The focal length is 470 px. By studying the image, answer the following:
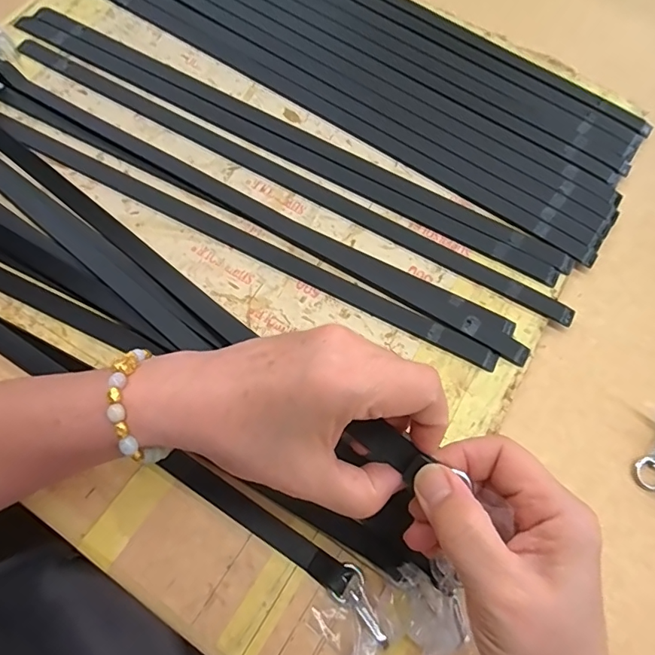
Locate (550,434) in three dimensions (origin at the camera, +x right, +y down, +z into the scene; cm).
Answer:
(15.9, 7.6, 33.3)

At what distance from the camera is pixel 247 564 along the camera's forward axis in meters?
0.29

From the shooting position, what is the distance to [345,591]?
0.930ft

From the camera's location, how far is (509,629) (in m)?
0.19

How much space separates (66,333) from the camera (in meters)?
0.33

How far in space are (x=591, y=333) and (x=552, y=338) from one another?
3.2cm

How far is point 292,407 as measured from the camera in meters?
0.20

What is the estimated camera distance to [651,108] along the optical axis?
0.42 m

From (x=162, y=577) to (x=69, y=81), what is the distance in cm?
40.2

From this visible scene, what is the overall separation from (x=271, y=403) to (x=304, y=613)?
16.6cm

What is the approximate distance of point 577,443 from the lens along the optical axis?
33.1 centimetres

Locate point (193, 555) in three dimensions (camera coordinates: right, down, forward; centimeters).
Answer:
(-8.4, 14.2, 29.1)

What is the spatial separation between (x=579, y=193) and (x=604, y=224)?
0.107 feet

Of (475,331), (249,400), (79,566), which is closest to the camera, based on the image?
(249,400)

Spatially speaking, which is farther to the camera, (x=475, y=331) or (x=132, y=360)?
(x=475, y=331)

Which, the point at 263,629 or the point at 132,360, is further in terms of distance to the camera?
the point at 263,629

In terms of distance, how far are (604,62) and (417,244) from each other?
0.878 ft

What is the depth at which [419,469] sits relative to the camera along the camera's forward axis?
0.22 meters

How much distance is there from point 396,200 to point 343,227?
0.05 metres

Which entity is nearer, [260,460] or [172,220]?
[260,460]

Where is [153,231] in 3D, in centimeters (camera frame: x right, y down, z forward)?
(-13.4, -7.4, 36.1)

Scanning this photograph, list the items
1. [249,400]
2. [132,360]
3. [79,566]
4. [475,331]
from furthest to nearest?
[79,566] > [475,331] > [132,360] > [249,400]

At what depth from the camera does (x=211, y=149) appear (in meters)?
0.39
